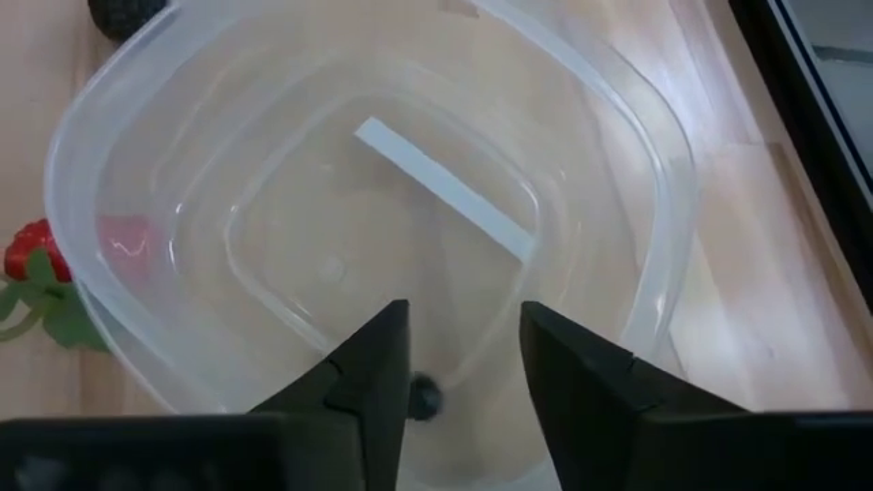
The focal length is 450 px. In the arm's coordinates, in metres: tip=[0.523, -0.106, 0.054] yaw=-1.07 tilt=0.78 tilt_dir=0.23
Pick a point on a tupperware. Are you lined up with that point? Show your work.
Tupperware: pixel (641, 259)
Where the gripper would land if lowered straight down: (428, 352)
Offset right in the picture ≈ 0.099 m
Offset up in the picture ≈ 0.044 m
Picture right, in the arm's axes = (cos(yaw), sin(yaw)) = (cos(-1.07), sin(-1.07)) = (0.480, -0.877)
Picture up, in the arm's axes = (-sin(yaw), cos(yaw)) = (0.877, 0.480)
Move = offset right · picture right + offset up · picture up = 0.099 · (0.480, -0.877) + 0.044 · (0.877, 0.480) = (0.086, -0.066) m
Goal = tip + move = (0.523, -0.106) + (0.086, -0.066) = (0.609, -0.172) m
Distance to move = √(0.086² + (-0.066)²) = 0.108 m
Lined up (within 0.02 m)? 0.108 ≥ 0.02, so no
